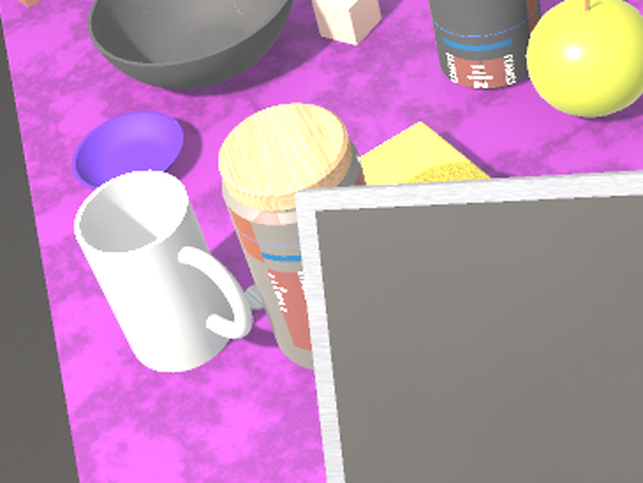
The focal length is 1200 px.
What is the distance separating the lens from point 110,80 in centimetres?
93.7

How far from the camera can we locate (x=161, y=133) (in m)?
0.865

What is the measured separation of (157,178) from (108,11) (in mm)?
284

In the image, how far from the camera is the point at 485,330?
557 millimetres

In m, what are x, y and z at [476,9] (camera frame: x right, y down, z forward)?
(0.100, -0.150, 0.780)

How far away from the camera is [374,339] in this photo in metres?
0.569

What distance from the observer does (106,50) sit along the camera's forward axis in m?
0.893

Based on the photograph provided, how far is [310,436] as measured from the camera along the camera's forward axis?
673mm

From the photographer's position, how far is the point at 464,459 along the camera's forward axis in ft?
1.890

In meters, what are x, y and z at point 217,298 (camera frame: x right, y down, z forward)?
(-0.062, 0.034, 0.710)

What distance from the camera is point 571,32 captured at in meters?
0.751

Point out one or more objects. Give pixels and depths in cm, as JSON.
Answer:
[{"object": "mug", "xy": [161, 274], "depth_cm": 66.2}, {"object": "bowl", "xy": [194, 11], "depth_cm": 95.8}]
